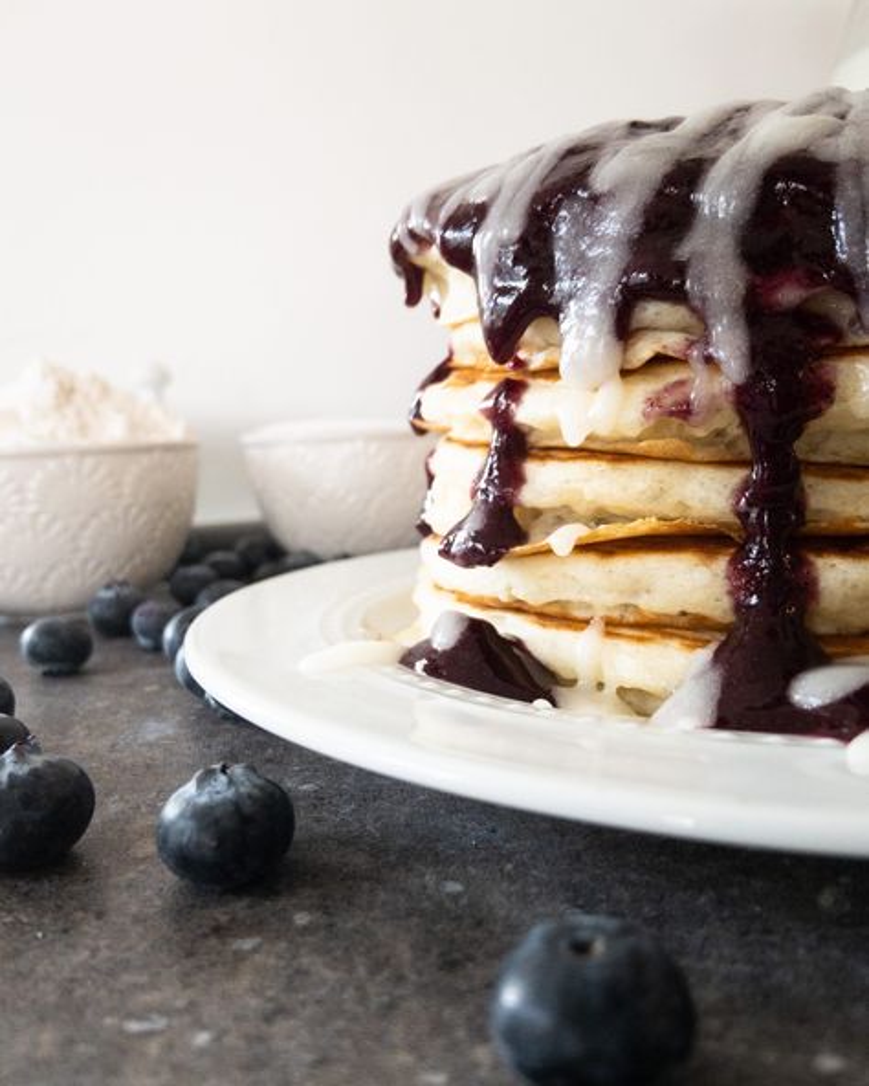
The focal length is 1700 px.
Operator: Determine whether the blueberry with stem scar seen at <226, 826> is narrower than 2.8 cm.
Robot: Yes.
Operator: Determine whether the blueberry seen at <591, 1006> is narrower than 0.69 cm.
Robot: No.
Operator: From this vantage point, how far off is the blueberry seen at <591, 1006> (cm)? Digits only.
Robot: 14.4
